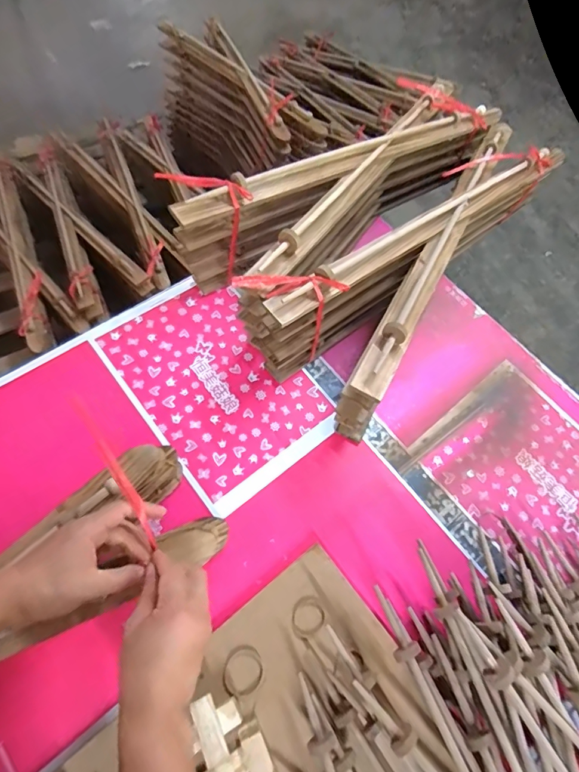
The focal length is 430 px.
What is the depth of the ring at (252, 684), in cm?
58.0
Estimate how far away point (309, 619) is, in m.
0.62
